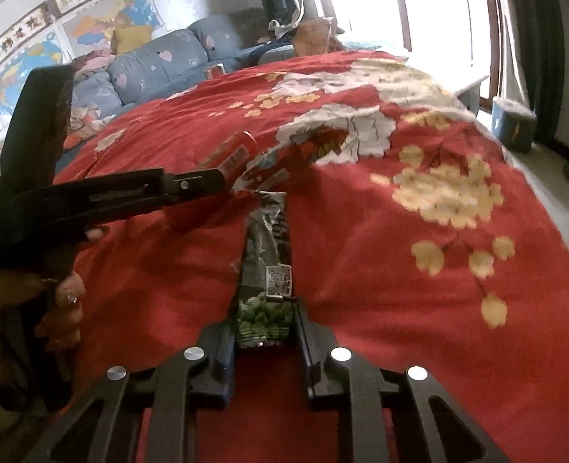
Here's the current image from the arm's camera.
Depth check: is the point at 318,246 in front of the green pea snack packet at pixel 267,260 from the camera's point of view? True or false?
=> False.
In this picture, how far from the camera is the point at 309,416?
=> About 8.1 cm.
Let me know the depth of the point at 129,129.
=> About 42.0 cm.
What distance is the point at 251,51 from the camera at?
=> About 171.8 cm.
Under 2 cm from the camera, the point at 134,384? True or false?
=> False.
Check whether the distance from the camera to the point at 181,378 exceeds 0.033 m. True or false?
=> True.
